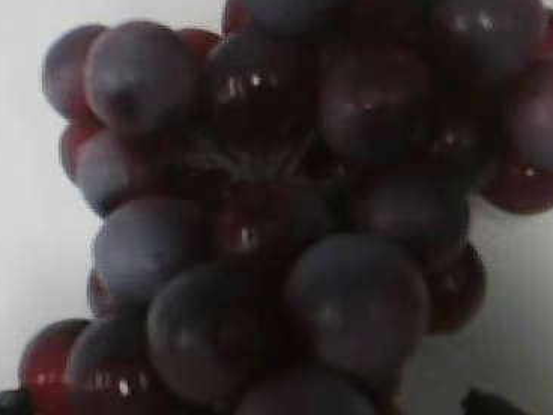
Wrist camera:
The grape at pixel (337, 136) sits 10 centimeters from the camera.
